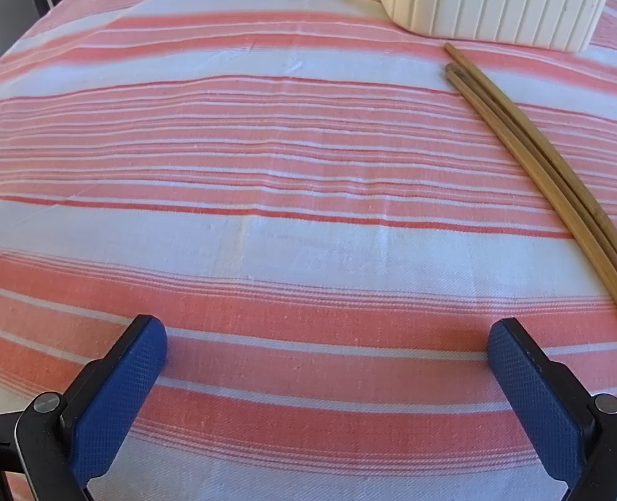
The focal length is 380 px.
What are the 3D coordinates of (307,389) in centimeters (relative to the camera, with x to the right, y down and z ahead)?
(-0.1, 3.9, 10.4)

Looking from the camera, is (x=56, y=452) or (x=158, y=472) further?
(x=158, y=472)

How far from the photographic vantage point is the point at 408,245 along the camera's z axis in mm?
126

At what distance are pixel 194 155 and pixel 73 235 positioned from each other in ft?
0.199

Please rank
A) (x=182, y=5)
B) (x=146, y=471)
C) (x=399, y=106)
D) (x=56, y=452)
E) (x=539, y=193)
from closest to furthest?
(x=56, y=452) < (x=146, y=471) < (x=539, y=193) < (x=399, y=106) < (x=182, y=5)

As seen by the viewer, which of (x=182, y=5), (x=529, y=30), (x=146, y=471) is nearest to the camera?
(x=146, y=471)

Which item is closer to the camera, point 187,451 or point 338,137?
point 187,451

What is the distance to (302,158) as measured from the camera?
14.6 cm

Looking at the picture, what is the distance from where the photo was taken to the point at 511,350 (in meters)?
0.091

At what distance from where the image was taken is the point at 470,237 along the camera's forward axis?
127 millimetres

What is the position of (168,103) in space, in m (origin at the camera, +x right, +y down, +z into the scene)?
(-0.069, -0.070, 0.168)

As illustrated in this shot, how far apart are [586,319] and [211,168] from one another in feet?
0.497

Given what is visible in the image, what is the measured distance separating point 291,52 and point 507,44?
0.140 meters

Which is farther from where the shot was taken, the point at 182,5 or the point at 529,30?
the point at 182,5

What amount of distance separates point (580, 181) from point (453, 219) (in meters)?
0.066

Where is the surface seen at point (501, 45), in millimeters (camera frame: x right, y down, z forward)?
(121, -126, 193)

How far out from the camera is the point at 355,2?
21.8 cm

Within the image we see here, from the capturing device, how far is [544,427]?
7.0 cm

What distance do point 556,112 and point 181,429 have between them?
0.214 meters

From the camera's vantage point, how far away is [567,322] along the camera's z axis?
108 mm

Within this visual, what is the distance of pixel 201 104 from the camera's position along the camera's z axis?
0.167m

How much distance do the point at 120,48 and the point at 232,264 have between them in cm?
18.0

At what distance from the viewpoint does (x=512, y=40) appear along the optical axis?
0.627 ft
